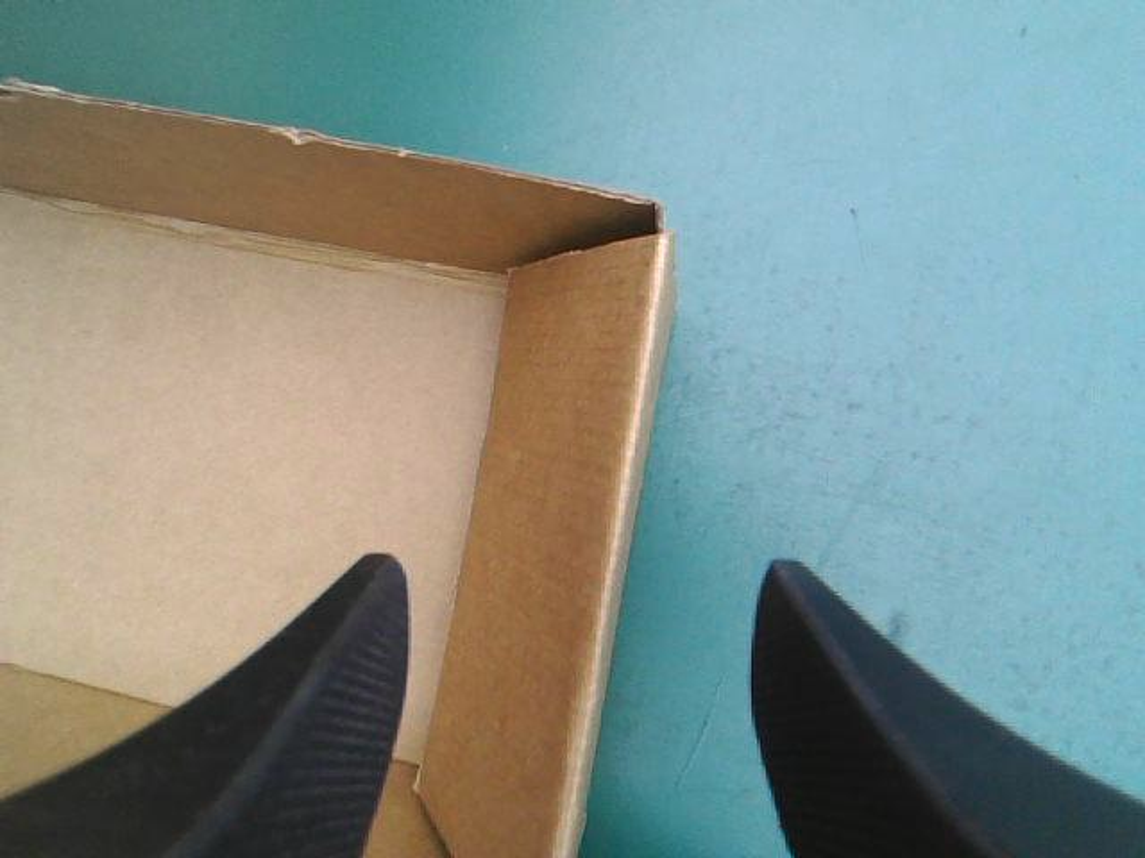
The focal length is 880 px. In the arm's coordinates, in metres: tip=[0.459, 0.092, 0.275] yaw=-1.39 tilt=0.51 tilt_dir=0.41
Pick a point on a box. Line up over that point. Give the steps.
Box: at (296, 349)
Where the gripper would land: (619, 575)
Error right in the image ≈ -0.129 m
Error up in the image ≈ 0.072 m
Image right, in the arm's axes = (cos(yaw), sin(yaw)) = (cos(-1.39), sin(-1.39)) = (0.180, -0.984)
Image up, in the arm's axes = (-sin(yaw), cos(yaw)) = (0.984, 0.180)
Move = error right × image right + error up × image up = -0.129 × (0.180, -0.984) + 0.072 × (0.984, 0.180) = (0.048, 0.140) m
Target = tip + move = (0.459, 0.092) + (0.048, 0.140) = (0.507, 0.232) m
Length of the move = √(0.048² + 0.140²) = 0.148 m
Lined up before moving (within 0.02 m)? 0.148 ≥ 0.02, so no
